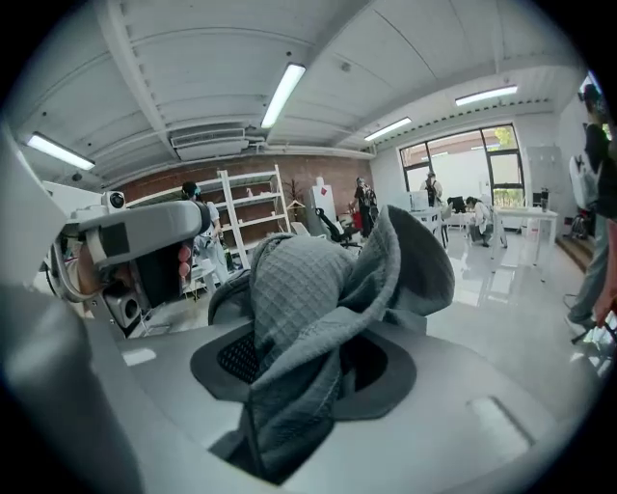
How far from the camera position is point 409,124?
277.9 cm

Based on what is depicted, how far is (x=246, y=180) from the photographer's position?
271.0cm

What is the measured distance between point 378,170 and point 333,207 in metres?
2.858

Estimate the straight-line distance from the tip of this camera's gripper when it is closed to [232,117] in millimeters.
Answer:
3070

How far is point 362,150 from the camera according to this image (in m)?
4.507

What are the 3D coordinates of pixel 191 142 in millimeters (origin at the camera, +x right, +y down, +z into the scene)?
(-1947, -1708, 1816)

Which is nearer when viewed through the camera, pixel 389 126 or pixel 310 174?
pixel 389 126

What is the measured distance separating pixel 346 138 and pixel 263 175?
7.743 feet

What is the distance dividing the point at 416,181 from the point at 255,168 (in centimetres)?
467.1

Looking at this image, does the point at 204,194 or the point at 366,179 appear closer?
the point at 204,194

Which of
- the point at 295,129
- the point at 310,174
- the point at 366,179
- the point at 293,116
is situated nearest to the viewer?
the point at 293,116

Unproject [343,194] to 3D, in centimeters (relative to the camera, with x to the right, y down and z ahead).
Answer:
(117.5, -149.7, 434.6)

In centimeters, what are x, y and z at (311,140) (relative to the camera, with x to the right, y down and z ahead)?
(16.2, -272.5, 344.3)

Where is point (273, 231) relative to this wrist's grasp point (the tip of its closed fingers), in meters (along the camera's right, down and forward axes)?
(-0.763, -0.327, 3.307)

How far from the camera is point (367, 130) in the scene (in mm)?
3153

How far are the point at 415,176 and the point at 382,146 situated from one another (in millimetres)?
1484

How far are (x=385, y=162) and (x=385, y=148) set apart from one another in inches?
19.06

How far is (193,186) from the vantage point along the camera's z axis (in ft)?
4.081

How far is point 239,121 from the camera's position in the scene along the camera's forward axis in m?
1.863

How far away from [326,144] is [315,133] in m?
0.702

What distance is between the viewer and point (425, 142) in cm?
306.4

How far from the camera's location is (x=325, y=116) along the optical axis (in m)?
2.449

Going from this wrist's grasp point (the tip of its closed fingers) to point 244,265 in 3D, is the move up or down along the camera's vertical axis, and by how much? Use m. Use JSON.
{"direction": "down", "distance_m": 0.366}

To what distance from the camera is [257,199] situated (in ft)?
8.606

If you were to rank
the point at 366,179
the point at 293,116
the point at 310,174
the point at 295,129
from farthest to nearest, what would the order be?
the point at 366,179, the point at 310,174, the point at 295,129, the point at 293,116

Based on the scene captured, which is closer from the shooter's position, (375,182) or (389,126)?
(389,126)

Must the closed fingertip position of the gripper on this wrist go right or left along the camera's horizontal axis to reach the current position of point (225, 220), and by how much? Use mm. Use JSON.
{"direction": "left", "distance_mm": 1690}
